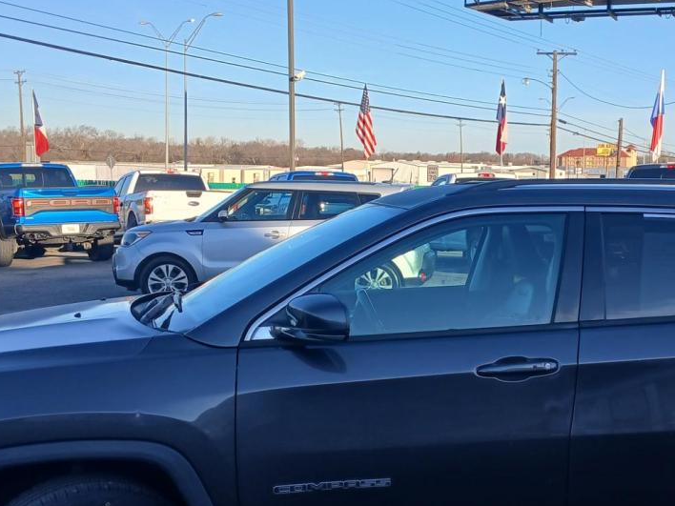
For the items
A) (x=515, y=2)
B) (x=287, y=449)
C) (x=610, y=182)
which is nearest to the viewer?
(x=287, y=449)

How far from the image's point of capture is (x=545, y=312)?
3.55 meters

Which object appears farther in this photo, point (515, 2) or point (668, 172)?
point (515, 2)

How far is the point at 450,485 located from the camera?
11.2 ft

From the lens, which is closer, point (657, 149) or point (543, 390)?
point (543, 390)

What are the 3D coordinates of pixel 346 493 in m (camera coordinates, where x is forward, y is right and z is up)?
(3.40, 0.03, -0.83)

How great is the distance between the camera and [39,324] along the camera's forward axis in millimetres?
4032

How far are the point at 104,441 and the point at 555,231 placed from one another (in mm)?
1781

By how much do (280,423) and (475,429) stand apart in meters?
0.67

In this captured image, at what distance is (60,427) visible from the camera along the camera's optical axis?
3.35 metres

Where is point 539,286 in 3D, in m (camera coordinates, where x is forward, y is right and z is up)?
(3.60, 0.76, -0.13)

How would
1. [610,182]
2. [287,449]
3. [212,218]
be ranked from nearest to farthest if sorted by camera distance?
[287,449]
[610,182]
[212,218]

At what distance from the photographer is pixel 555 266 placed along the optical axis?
11.9 ft

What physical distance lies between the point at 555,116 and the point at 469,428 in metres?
53.8

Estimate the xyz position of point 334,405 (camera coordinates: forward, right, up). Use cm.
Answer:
(338, -1, -53)

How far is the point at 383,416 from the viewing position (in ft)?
11.1

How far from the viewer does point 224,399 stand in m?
3.38

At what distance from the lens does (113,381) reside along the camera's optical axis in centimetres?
339

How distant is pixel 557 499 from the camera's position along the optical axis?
343 centimetres

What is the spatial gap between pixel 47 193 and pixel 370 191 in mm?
8699

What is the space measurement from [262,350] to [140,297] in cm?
154

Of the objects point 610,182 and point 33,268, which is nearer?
point 610,182

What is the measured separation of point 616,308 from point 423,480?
3.14ft
